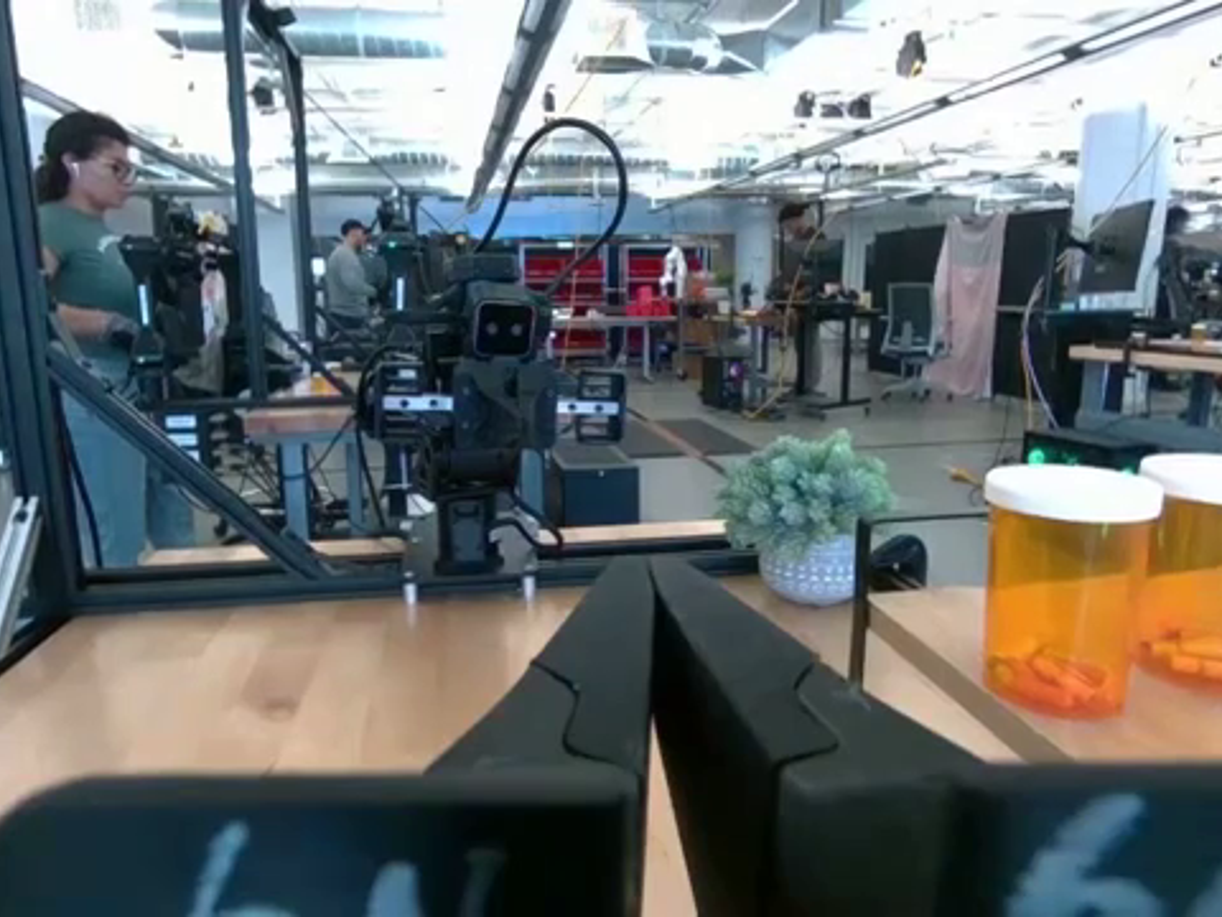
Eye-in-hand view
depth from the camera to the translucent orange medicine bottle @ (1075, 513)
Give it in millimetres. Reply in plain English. The estimated depth of the translucent orange medicine bottle @ (1075, 513) from the camera is 223 mm.
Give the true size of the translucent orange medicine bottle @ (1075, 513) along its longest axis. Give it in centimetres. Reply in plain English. Lengthwise, the translucent orange medicine bottle @ (1075, 513) comes in at around 7.4 cm.
